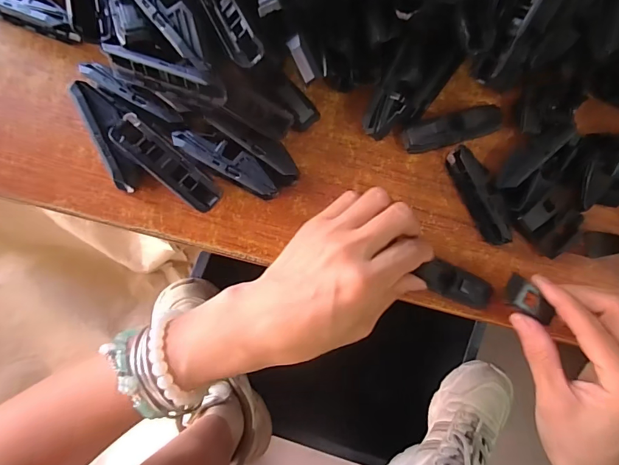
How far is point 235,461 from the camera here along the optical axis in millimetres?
454

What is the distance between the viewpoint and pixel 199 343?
239 mm

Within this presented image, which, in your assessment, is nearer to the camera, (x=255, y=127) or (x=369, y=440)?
(x=255, y=127)

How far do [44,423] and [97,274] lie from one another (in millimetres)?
645

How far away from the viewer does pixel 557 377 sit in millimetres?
218

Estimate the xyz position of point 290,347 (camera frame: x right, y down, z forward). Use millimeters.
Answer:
(-8, 63, 225)

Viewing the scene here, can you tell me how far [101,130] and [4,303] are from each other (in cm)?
69.9

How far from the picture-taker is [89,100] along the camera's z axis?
10.47 inches

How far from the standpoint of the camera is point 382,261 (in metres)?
0.213

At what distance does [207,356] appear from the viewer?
23.5 centimetres

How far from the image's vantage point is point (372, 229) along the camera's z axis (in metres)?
0.217

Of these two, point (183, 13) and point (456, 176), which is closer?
point (183, 13)

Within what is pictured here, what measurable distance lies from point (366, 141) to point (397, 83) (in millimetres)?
44

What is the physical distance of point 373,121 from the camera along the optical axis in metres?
0.257

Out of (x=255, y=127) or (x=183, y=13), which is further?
(x=255, y=127)

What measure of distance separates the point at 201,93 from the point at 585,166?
0.266 m

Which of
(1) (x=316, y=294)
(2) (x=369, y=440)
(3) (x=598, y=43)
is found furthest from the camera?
(2) (x=369, y=440)

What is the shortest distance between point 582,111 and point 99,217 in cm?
35.0

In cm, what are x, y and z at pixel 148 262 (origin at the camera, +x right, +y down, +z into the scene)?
(-29.2, 5.4, 79.0)

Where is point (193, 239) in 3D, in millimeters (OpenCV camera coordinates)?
(-74, 4, 276)

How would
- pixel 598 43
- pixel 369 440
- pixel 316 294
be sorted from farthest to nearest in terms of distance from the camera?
pixel 369 440 > pixel 598 43 > pixel 316 294

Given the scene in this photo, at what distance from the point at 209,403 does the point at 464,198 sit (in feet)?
1.140

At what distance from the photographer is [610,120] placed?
26.4 centimetres
